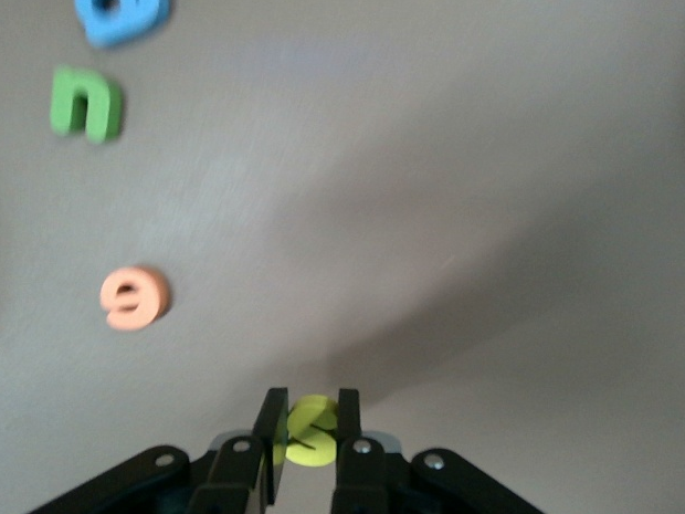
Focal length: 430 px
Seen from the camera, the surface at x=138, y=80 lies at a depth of 6.9 inches.
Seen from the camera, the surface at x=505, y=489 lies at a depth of 3.9 inches.
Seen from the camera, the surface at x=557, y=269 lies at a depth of 7.1 inches.
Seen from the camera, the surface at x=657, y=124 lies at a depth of 6.7 inches.
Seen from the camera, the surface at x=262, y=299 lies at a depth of 7.4 inches.
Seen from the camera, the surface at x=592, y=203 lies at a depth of 6.9 inches.
